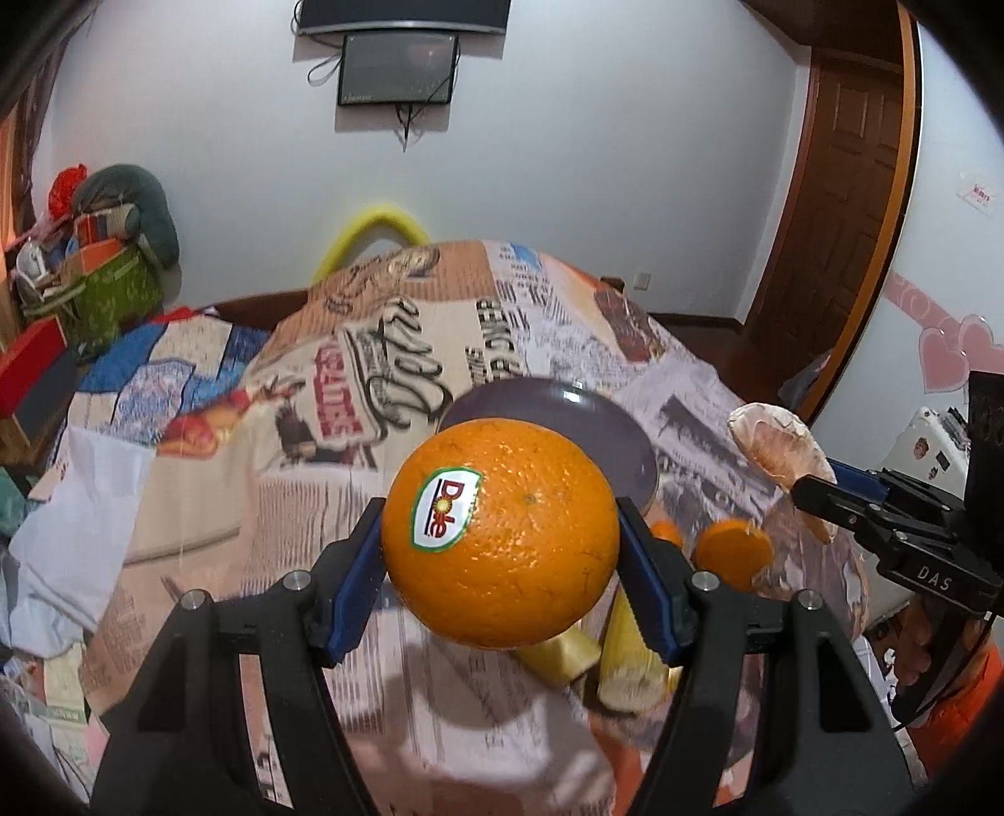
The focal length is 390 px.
A ruler laid along the Dole sticker would read about 2 centimeters.
The nearer to the camera, of the orange at (x=500, y=520) and the purple plate, is the orange.
From the lens, the Dole sticker is about 8 centimeters away.
